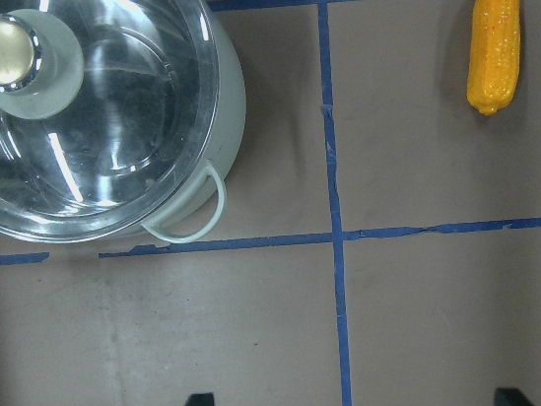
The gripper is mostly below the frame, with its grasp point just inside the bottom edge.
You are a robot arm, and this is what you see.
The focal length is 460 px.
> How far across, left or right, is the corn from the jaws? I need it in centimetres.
14.9 centimeters to the right.
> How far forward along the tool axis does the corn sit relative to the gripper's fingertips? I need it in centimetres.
~28.2 centimeters.
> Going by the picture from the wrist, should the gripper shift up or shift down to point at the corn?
Up.
